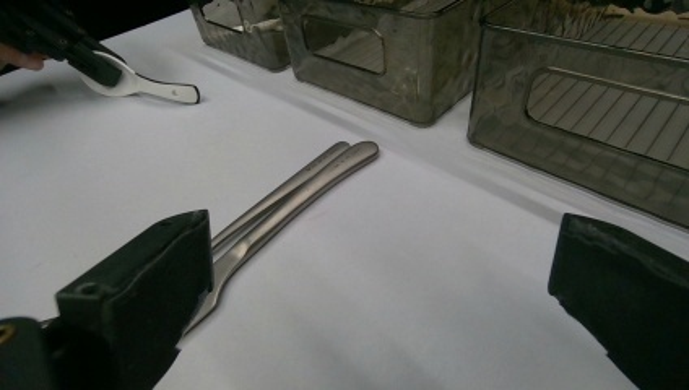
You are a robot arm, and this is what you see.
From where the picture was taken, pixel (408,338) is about 0.15 m away.
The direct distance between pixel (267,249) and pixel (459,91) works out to 0.18 m.
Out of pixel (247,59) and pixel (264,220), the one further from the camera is pixel (247,59).
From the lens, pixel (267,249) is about 0.19 m away.
